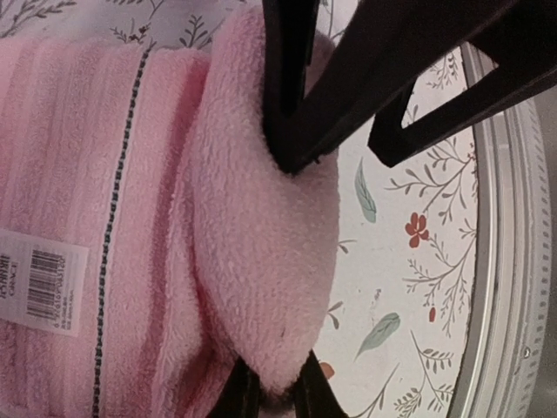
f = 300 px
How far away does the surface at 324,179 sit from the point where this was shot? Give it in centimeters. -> Its depth is about 8.6 cm.
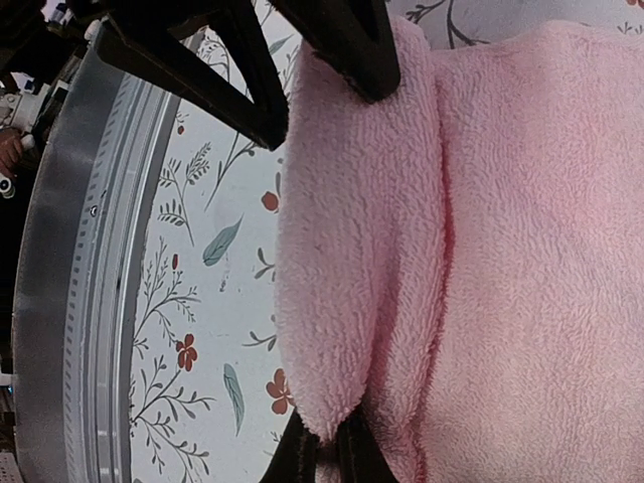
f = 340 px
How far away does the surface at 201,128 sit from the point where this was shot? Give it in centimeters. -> Its depth is about 18.7 cm.
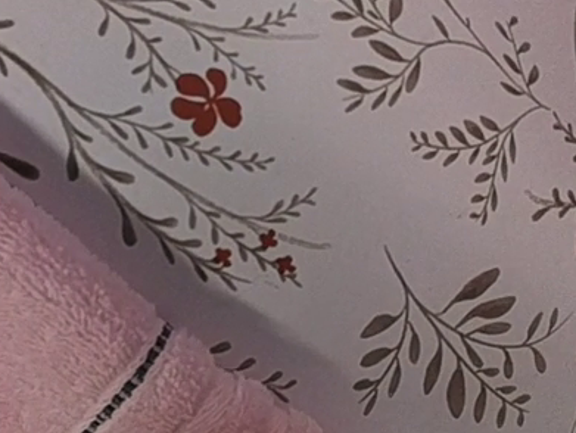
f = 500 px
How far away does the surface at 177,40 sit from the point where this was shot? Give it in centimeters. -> Its depth is about 9.9 cm.
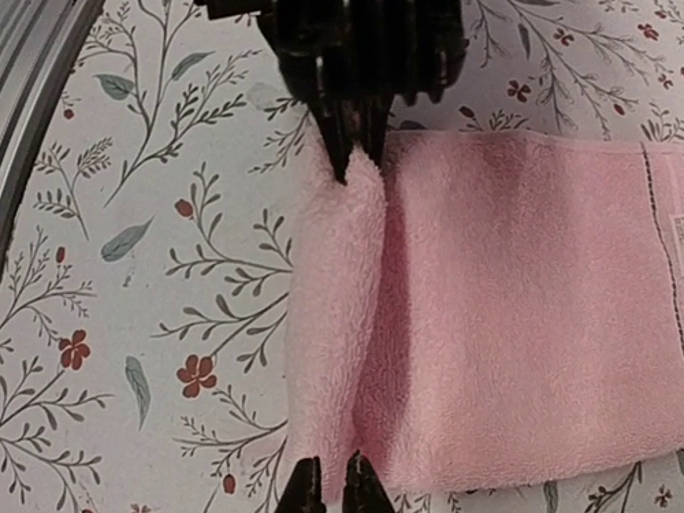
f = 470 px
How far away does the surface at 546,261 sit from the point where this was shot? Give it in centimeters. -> Its depth is about 18.5 cm.
